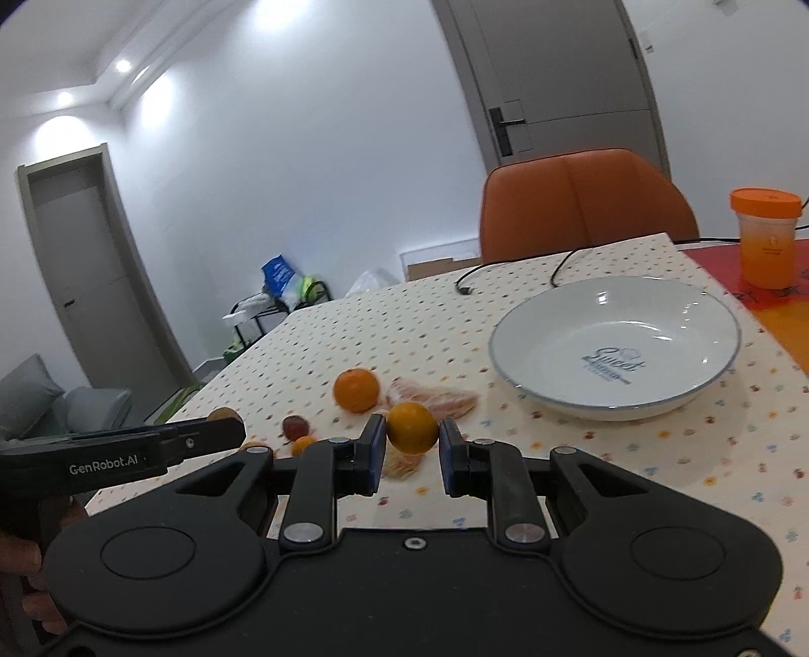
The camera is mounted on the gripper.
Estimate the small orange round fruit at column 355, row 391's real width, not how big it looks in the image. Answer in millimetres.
42
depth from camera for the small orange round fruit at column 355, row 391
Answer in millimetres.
329
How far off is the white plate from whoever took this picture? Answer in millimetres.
296
